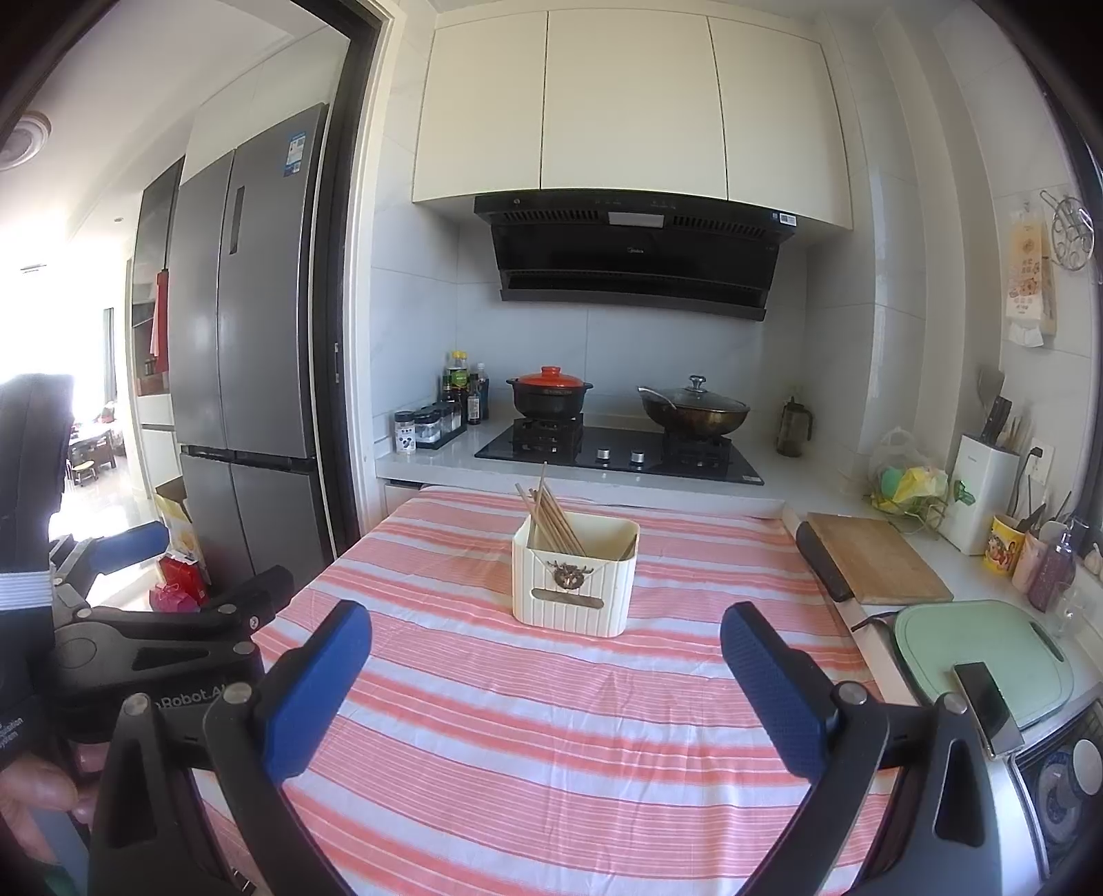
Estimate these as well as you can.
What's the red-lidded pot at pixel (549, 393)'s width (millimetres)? 203 mm
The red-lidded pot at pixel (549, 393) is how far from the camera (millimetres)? 1157 mm
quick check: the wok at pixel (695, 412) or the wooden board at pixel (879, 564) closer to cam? The wooden board
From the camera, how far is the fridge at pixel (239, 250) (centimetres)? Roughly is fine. 89 cm
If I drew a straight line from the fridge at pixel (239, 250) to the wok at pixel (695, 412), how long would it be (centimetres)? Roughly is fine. 141 cm
